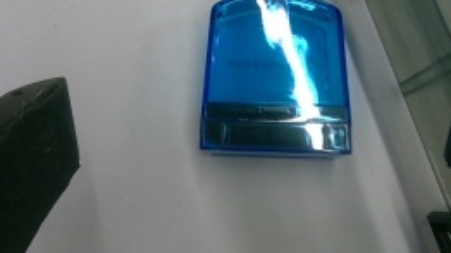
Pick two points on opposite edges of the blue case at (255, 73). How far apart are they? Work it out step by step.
Actual size: about 4.9 cm
Endpoints: (205, 73), (346, 73)
Size in the image = 346 - 205 = 141 px
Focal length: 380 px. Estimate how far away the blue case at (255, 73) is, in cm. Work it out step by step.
Distance from the camera = focal length * actual size / size in the image = 380 * 4.9 / 141 = 13.2 cm
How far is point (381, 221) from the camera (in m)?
0.134
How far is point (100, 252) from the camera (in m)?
0.130
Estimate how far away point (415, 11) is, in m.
0.117
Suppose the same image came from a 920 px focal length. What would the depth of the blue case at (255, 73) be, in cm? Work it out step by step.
Distance from the camera = focal length * actual size / size in the image = 920 * 4.9 / 141 = 32.0 cm
